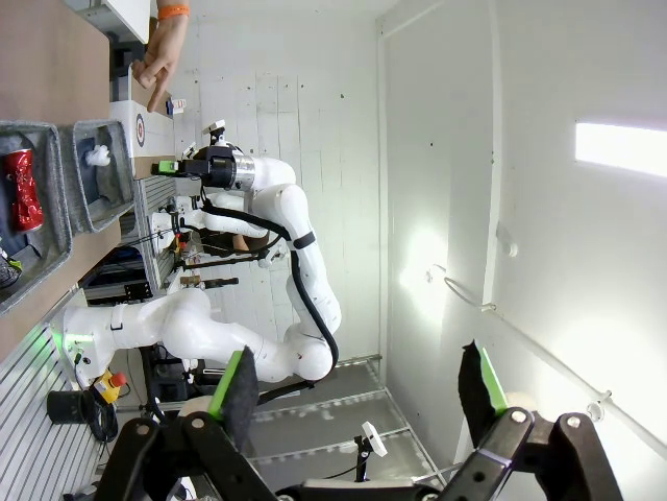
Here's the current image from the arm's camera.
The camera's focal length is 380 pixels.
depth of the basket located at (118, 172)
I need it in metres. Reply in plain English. 0.81 meters or so.
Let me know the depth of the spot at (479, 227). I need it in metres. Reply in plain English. Depth: 2.55 meters.
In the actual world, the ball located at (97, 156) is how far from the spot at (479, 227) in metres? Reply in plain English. approx 2.40 meters
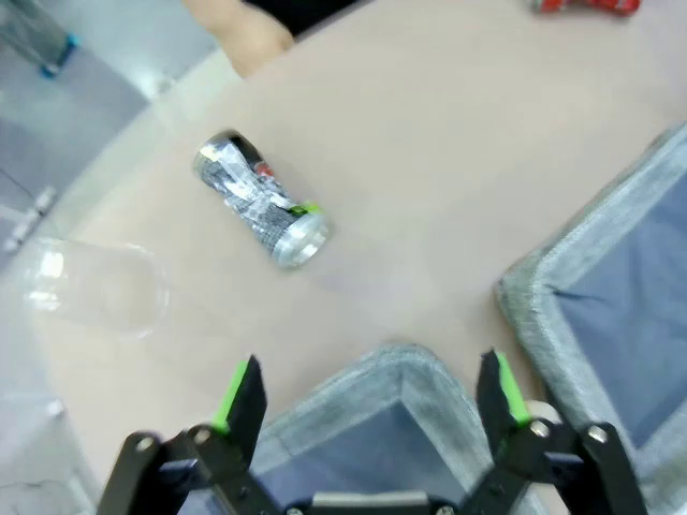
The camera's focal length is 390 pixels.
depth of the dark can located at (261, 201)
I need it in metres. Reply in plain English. 0.28 meters or so.
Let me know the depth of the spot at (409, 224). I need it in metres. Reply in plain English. Depth: 0.30 meters.
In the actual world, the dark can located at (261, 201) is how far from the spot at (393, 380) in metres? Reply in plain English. approx 0.16 meters
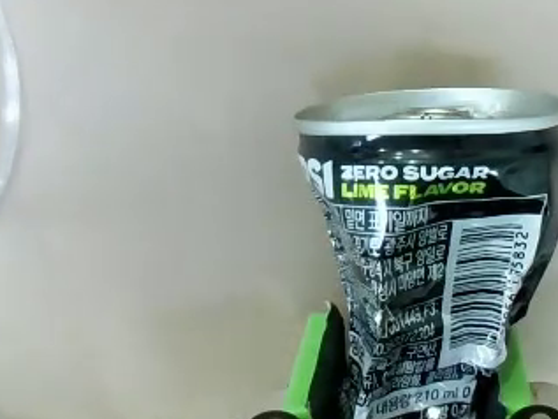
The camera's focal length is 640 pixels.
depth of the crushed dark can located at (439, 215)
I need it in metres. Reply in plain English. 0.10 meters or so.
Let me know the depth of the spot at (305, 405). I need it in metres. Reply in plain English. Depth: 0.12 meters.
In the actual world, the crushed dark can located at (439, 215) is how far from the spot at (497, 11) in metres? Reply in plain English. approx 0.06 meters
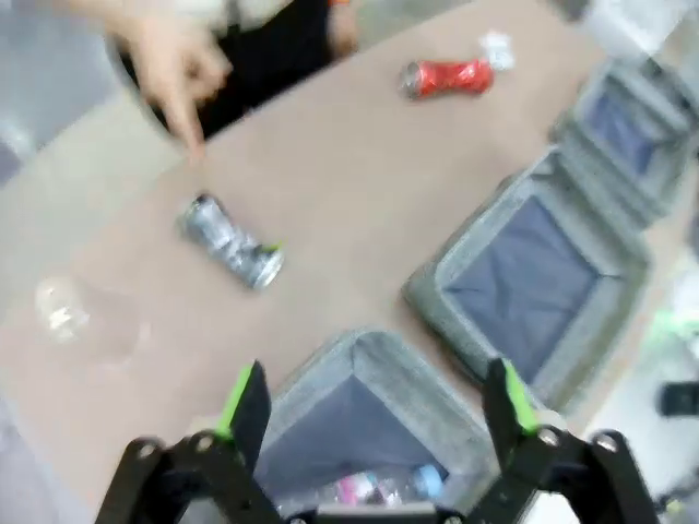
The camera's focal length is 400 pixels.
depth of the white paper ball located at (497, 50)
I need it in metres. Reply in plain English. 0.55 meters or so.
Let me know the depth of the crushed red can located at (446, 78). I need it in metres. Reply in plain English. Depth: 0.49 meters.
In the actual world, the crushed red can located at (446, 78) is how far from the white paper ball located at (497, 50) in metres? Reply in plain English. approx 0.16 meters
